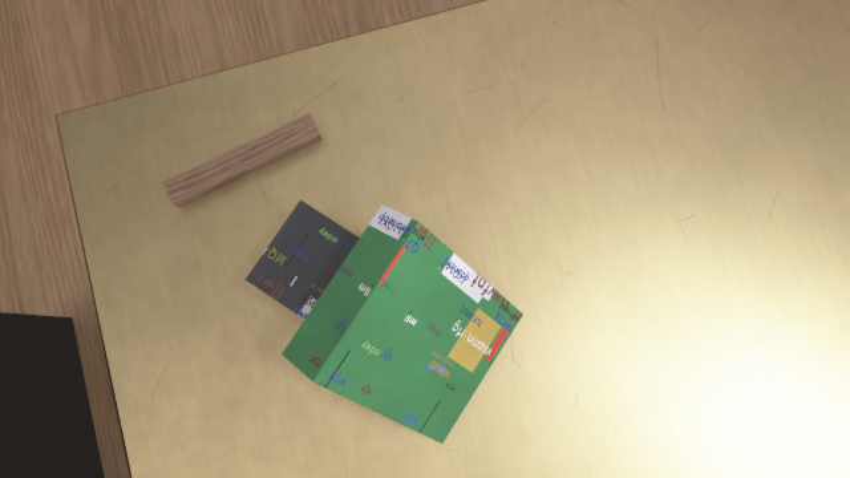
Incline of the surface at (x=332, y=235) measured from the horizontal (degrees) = 0
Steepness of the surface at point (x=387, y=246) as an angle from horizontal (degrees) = 40
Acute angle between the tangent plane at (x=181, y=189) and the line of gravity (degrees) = 90
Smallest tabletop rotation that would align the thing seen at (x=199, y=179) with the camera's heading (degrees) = 64
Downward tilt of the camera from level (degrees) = 81
